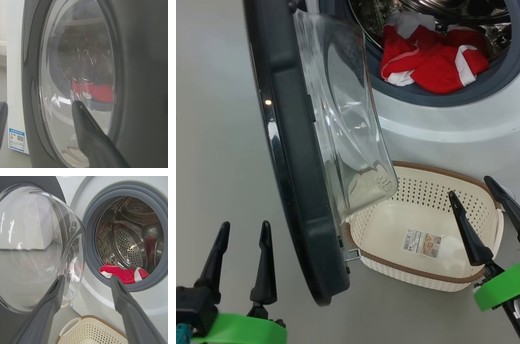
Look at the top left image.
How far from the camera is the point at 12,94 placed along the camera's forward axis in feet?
1.717

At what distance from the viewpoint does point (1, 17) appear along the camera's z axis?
991 millimetres

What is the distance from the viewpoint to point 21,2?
393 mm

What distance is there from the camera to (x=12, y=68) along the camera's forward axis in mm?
475

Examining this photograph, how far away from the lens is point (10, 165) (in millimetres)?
600

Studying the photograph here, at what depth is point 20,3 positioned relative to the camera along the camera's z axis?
39.3cm
